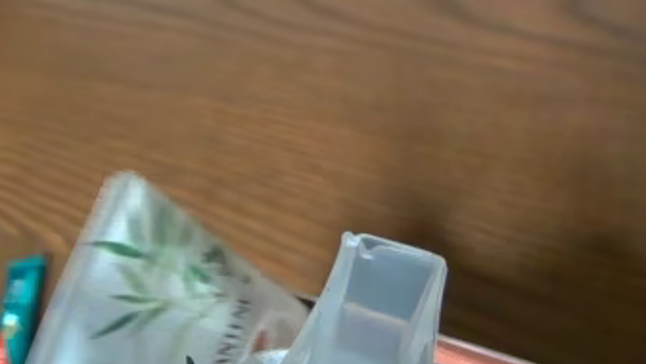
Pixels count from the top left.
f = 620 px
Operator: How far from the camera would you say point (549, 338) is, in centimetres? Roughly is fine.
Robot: about 32 cm
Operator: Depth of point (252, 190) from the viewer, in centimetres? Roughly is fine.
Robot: about 42 cm
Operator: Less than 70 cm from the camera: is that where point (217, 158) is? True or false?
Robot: true
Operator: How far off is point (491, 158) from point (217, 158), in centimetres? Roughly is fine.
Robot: about 19 cm
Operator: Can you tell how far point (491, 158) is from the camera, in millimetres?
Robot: about 365 mm
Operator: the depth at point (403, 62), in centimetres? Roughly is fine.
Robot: about 41 cm
